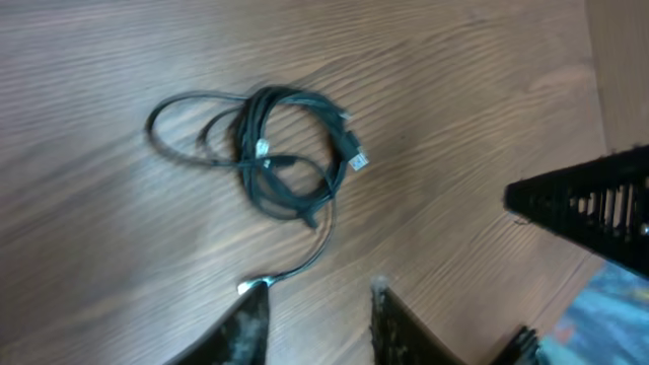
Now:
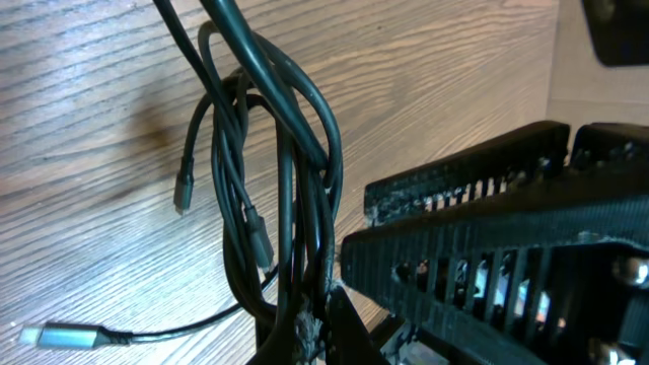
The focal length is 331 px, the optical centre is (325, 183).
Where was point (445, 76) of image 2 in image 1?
[476, 163]
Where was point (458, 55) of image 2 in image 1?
[487, 142]
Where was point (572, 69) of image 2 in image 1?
[628, 130]
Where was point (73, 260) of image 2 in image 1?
[165, 352]
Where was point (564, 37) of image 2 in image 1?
[610, 101]
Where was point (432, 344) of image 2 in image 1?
out of view
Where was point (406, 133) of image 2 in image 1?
[443, 220]
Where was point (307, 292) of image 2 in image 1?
on the gripper
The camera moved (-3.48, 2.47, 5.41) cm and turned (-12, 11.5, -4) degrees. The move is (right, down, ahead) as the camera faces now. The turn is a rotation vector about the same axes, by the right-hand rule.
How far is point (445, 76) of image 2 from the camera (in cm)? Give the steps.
In image 1: (476, 163)
Lens distortion: small
Corrected for the turn = (476, 163) rotated by (12, -11.5, 4) degrees = (408, 103)
Shift in x = 408 - 445 = -37 px
Pixels from centre = 408 - 325 = 83 px
Depth = (focal length * move right - pixels from centre * move ahead) / shift = (331 * (-3.48) - 83 * 5.41) / (-37) = (-1151.88 - 449.03) / (-37) = -1600.91 / (-37) = 43.3 cm
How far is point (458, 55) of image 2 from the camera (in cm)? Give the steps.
In image 1: (487, 142)
Lens distortion: small
Corrected for the turn = (487, 142) rotated by (12, -11.5, 4) degrees = (421, 84)
Shift in x = 421 - 458 = -37 px
Pixels from centre = 421 - 325 = 96 px
Depth = (focal length * move right - pixels from centre * move ahead) / shift = (331 * (-3.48) - 96 * 5.41) / (-37) = (-1151.88 - 519.36) / (-37) = -1671.24 / (-37) = 45.2 cm
